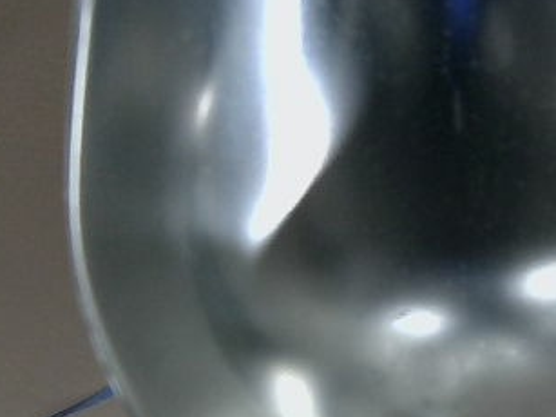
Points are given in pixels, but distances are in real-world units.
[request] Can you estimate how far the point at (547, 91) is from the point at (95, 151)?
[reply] About 3.1 inches
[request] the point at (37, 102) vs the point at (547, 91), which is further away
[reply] The point at (37, 102)
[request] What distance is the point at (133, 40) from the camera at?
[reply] About 6.1 inches
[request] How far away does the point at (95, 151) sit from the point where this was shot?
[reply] About 5.9 inches
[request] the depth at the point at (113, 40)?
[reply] About 6.1 inches
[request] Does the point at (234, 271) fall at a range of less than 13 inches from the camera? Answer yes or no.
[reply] Yes
